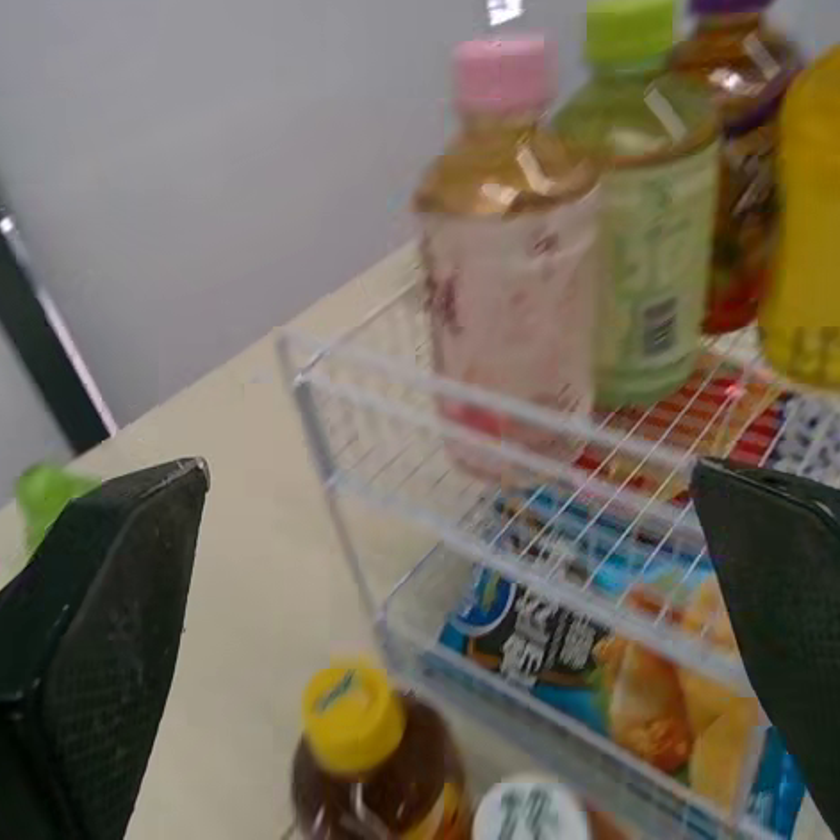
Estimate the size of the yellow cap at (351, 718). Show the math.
True size ~ 3.1 cm
Edges: (304, 718), (403, 718)
Apparent size = 403 - 304 = 99 px
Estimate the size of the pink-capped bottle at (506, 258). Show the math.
True size ~ 11.1 cm
Edges: (506, 38), (506, 395)
Apparent size = 395 - 38 = 357 px
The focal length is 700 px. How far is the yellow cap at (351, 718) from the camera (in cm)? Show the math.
Depth = focal length * true size / apparent size = 700 * 3.1 / 99 = 21.9 cm
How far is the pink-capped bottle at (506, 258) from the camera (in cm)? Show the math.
Depth = focal length * true size / apparent size = 700 * 11.1 / 357 = 21.8 cm
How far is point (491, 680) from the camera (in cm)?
32.1
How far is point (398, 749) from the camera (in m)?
0.225
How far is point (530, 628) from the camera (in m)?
0.315
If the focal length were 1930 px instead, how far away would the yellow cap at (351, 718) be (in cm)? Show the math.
Depth = focal length * true size / apparent size = 1930 * 3.1 / 99 = 60.4 cm
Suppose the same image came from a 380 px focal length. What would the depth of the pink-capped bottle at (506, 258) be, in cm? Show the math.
Depth = focal length * true size / apparent size = 380 * 11.1 / 357 = 11.8 cm
